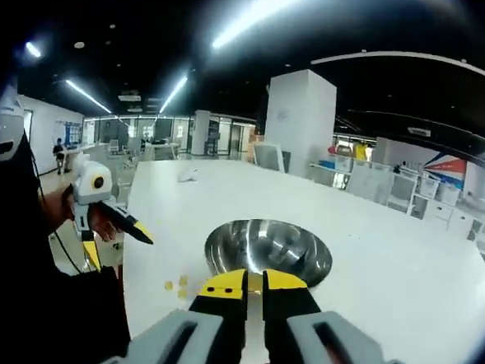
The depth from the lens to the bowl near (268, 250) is twenty-nine centimetres.
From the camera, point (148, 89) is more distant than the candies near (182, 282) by four hundred twenty-five centimetres.
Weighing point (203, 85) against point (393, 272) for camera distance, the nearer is point (393, 272).
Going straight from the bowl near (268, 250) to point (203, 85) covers five hundred eighteen centimetres.
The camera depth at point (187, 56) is two hundred eighty-one centimetres.
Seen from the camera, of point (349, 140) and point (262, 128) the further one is point (349, 140).
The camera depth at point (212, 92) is four hundred eighty-nine centimetres.
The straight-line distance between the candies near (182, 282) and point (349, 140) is seven hundred twenty-four centimetres.
